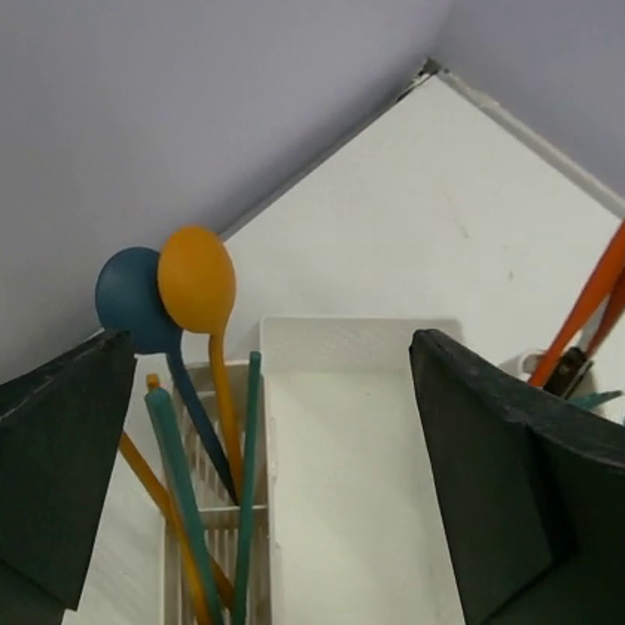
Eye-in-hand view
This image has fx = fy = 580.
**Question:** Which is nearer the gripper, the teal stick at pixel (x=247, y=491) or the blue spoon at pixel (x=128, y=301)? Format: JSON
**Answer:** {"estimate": "blue spoon"}

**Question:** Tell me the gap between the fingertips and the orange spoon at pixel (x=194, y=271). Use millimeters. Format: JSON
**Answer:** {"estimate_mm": 87}

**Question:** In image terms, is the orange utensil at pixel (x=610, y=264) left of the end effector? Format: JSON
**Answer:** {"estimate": false}

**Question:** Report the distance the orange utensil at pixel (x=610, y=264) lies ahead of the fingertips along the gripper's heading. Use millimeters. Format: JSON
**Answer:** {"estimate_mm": 79}

